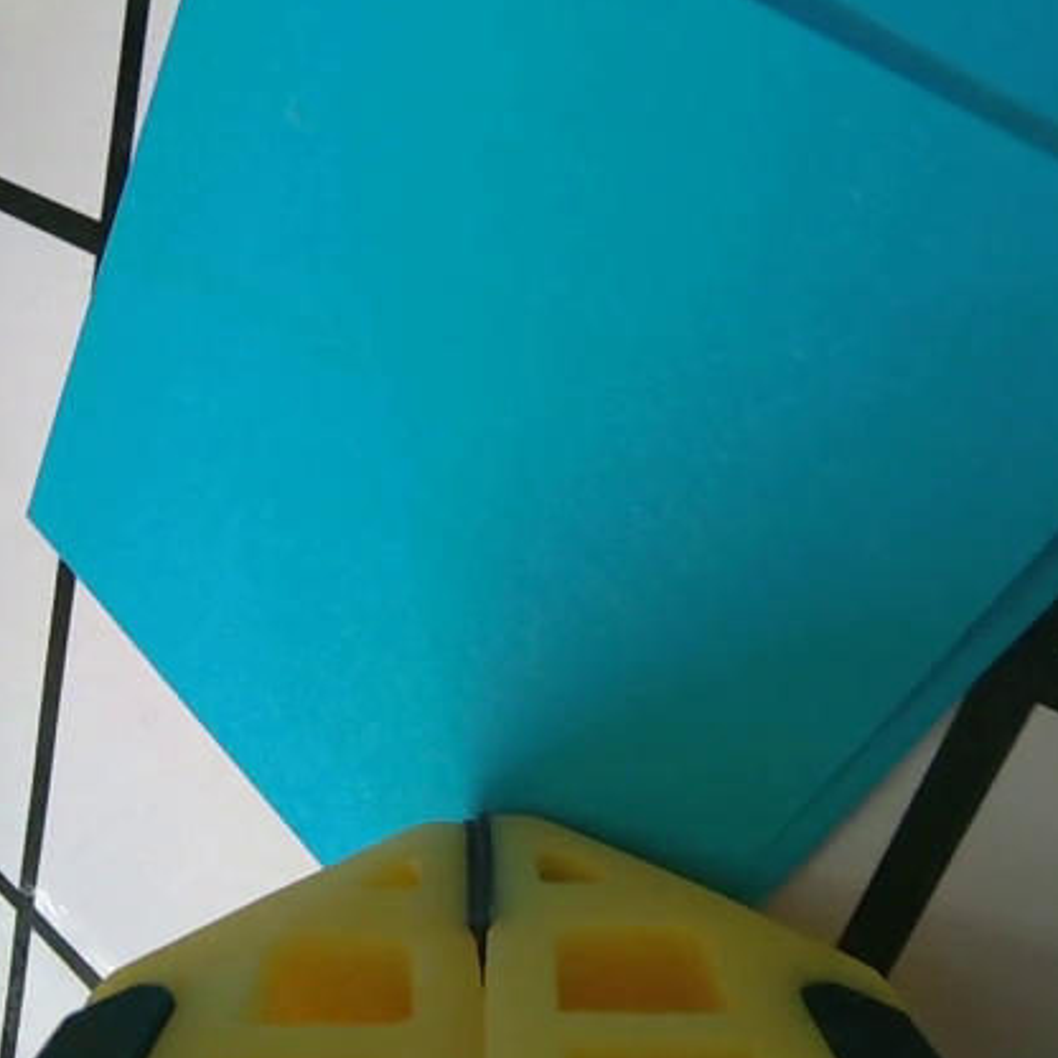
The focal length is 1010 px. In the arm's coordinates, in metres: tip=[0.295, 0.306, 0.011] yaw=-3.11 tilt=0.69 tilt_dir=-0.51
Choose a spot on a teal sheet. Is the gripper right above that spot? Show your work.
Teal sheet: at (596, 398)
Where the gripper would land: (488, 877)
Error right in the image ≈ 0.012 m
Error up in the image ≈ 0.045 m
Image right, in the arm's axes = (cos(yaw), sin(yaw)) = (cos(-3.11), sin(-3.11)) = (-1.000, -0.032)
Image up, in the arm's axes = (-sin(yaw), cos(yaw)) = (0.032, -1.000)
Move = error right * image right + error up * image up = 0.012 * (-1.000, -0.032) + 0.045 * (0.032, -1.000) = (-0.011, -0.045) m
New position = tip + move = (0.295, 0.306) + (-0.011, -0.045) = (0.284, 0.261) m
Distance to move = sqrt((-0.011)^2 + (-0.045)^2) = 0.046 m
Lined up (within 0.02 m)? 0.046 >= 0.02, so no
